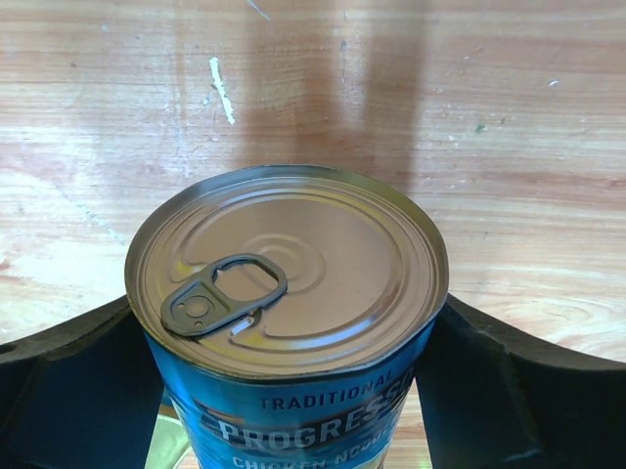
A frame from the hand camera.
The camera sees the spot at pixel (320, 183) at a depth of 121 mm.
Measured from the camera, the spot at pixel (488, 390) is 78 mm away.
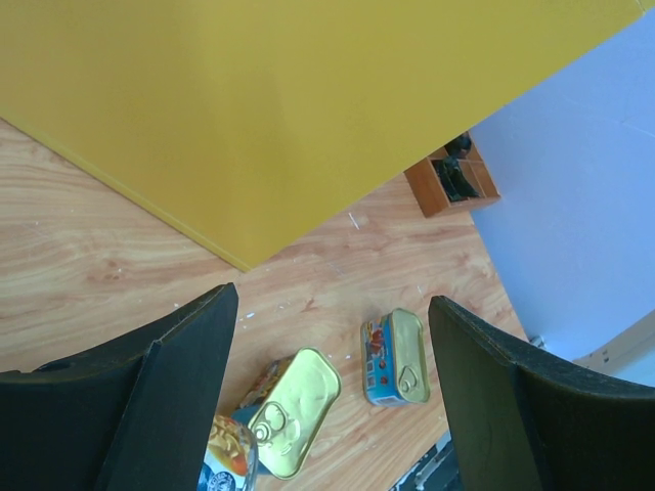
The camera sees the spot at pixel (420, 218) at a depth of 669 mm.
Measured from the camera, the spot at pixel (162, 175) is 306 mm away.
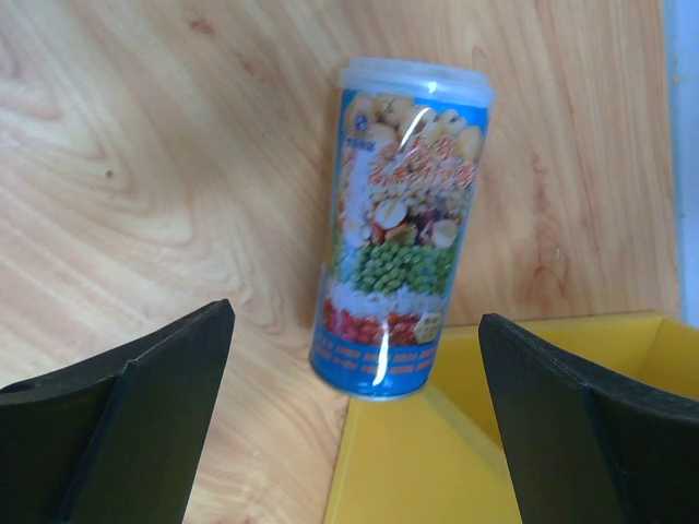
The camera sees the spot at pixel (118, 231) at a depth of 180 mm.
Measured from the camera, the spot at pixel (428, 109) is 155 mm away.
